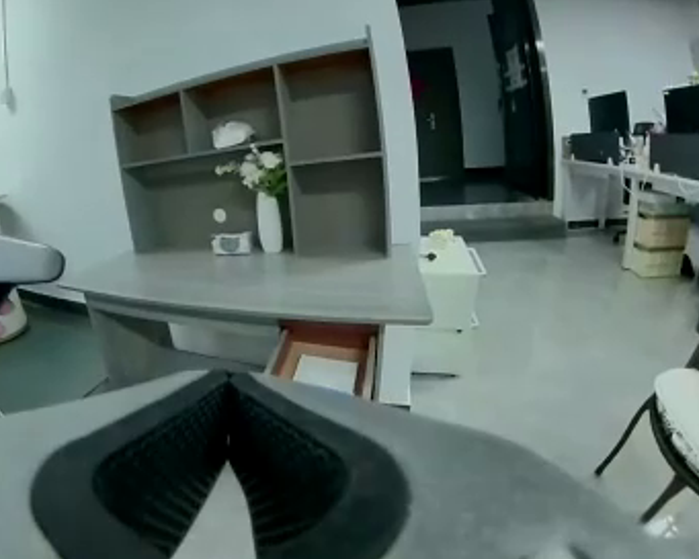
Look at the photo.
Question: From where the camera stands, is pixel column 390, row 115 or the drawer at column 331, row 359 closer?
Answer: The drawer at column 331, row 359

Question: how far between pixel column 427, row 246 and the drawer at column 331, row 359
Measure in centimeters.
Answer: Approx. 91.2 centimeters

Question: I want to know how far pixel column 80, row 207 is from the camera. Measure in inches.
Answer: Approx. 40.5 inches

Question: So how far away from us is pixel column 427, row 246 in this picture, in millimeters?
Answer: Approx. 1447 millimeters

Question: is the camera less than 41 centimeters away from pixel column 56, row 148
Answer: No

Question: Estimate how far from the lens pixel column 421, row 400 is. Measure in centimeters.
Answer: Approx. 136.7 centimeters

